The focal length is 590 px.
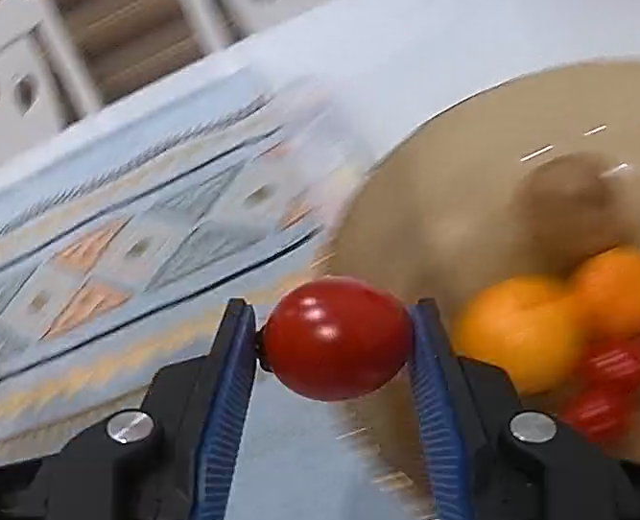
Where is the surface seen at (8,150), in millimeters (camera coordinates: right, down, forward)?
(-479, -154, 808)

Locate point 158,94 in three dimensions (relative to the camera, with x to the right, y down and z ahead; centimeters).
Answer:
(-18.9, -18.9, 65.4)

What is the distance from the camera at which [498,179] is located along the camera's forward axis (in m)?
0.324

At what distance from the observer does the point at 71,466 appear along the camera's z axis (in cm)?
7.2

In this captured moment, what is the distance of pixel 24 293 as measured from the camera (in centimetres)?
45.0

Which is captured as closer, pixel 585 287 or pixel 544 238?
pixel 585 287

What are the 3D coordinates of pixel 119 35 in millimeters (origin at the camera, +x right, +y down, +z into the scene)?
(-677, -730, 1798)

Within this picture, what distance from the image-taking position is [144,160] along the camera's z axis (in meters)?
0.522

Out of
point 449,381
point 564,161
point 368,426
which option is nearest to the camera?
point 449,381

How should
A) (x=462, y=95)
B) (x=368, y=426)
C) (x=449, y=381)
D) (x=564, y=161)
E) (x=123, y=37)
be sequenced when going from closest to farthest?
(x=449, y=381) → (x=368, y=426) → (x=564, y=161) → (x=462, y=95) → (x=123, y=37)

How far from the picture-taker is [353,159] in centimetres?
42.0

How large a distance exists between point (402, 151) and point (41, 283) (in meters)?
0.316

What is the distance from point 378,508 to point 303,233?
0.621 feet

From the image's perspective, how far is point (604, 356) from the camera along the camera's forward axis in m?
0.242

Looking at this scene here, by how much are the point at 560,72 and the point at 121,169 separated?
400 mm

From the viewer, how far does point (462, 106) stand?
1.037 feet

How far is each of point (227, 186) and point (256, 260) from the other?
0.289 feet

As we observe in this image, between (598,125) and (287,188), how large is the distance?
215 millimetres

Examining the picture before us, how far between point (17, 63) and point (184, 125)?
0.408m

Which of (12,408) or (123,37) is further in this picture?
(123,37)

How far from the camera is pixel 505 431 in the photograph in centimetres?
8.1

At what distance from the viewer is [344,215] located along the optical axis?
0.292m

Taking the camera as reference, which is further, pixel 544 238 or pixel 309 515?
pixel 544 238
